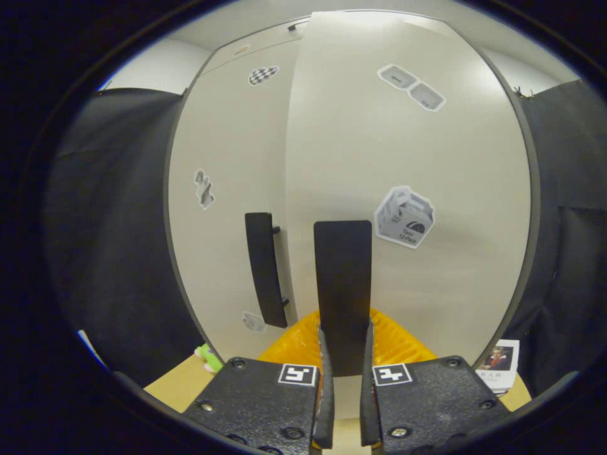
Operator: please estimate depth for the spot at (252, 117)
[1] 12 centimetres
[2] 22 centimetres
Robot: 2
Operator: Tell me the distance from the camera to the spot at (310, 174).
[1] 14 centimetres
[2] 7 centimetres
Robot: 1
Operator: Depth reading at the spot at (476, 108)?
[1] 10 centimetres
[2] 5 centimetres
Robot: 1
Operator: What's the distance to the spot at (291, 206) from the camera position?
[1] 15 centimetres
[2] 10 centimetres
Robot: 1
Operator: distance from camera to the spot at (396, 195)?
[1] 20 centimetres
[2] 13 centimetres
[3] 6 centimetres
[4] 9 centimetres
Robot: 2
